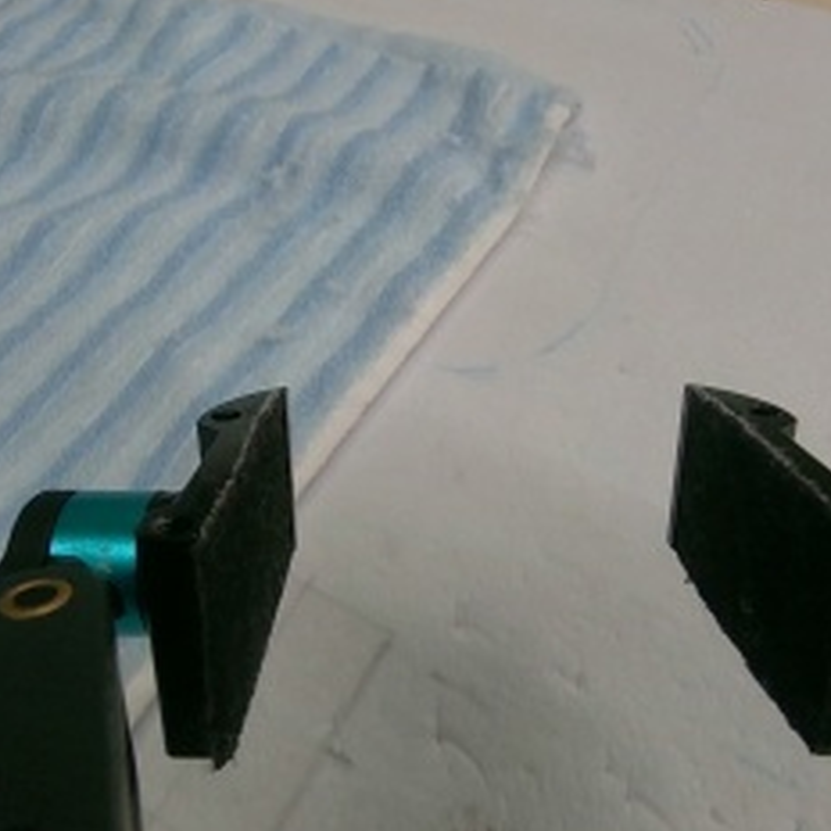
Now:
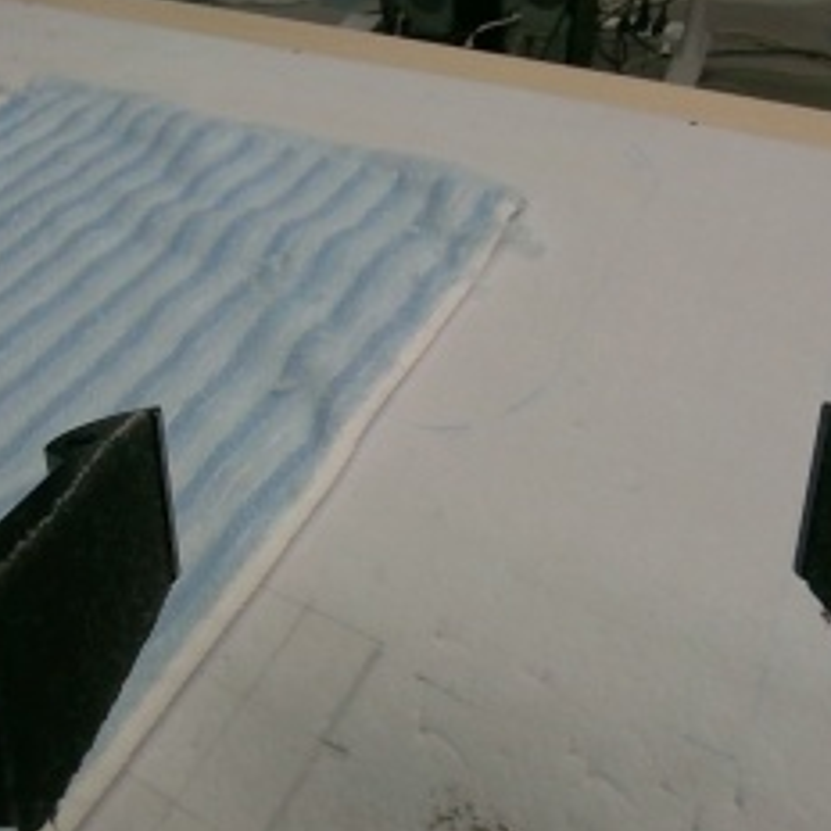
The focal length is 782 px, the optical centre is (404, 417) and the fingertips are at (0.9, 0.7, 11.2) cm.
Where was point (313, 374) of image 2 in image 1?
[318, 321]
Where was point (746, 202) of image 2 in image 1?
[825, 99]
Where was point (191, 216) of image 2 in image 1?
[175, 115]
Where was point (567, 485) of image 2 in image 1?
[611, 448]
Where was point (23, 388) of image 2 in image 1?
out of view
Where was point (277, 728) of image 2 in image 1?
[271, 732]
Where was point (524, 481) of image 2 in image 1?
[562, 445]
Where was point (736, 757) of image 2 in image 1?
[797, 784]
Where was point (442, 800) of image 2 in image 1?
[460, 824]
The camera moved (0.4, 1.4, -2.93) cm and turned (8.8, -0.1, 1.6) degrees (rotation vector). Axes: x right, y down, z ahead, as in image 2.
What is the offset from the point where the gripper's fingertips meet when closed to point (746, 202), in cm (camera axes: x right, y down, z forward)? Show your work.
In image 1: (825, 99)
Lens distortion: small
Without the rotation = (825, 99) rotated by (-8.8, 0.1, -1.6) degrees = (799, 221)
Disparity in x = 799 - 746 = 53 px
Pixels from centre = 799 - 404 = 395 px
Depth = (focal length * move right - pixels from centre * move ahead) / disparity = (782 * 0.4 - 395 * (-2.93)) / 53 = (312.8 - (-1157.35)) / 53 = 1470.15 / 53 = 27.7 cm
Right of the camera = (x - centre x) * depth / focal length = (746 - 404) * 27.7 / 782 = 12.1 cm
Down from the camera = (y - centre y) * depth / focal length = (202 - 417) * 27.7 / 782 = -7.6 cm
Offset = (right, down, depth) - fingertips = (12.1, -7.6, 27.7) - (0.9, 0.7, 11.2) = (11.2, -8.3, 16.5) cm
Between the fingers? no
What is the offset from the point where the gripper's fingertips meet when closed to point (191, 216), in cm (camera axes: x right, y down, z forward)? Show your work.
In image 1: (175, 115)
Lens distortion: too large to triangulate
Estimated depth: about 29.4 cm
Right of the camera = (x - centre x) * depth / focal length = (191 - 404) * 29.4 / 782 = -8.0 cm
Down from the camera = (y - centre y) * depth / focal length = (216 - 417) * 29.4 / 782 = -7.6 cm
Offset = (right, down, depth) - fingertips = (-8.0, -7.6, 29.4) - (0.9, 0.7, 11.2) = (-8.9, -8.3, 18.2) cm
Between the fingers? no
